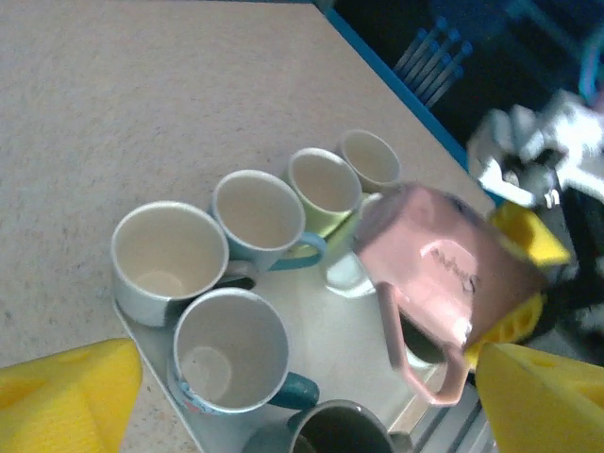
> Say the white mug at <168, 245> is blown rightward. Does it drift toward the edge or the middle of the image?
The middle
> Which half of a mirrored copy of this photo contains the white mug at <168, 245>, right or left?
Right
